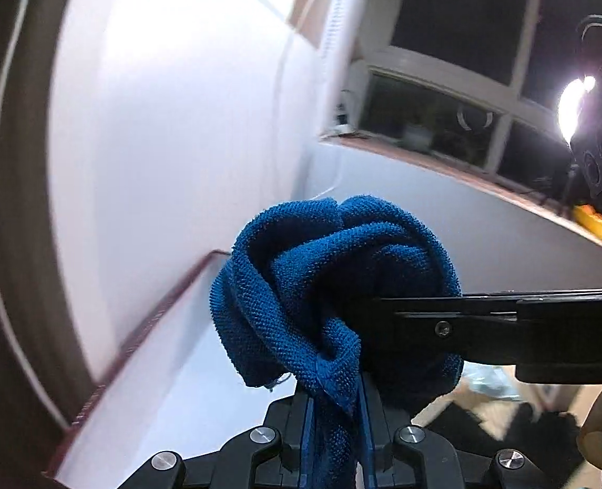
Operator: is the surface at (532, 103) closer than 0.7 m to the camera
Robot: No.
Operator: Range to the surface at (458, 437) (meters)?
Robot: 0.251 m.
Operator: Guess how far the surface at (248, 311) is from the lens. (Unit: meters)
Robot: 0.108 m.
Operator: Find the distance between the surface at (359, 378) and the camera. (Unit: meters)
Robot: 0.098 m.
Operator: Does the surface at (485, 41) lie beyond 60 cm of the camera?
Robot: Yes.
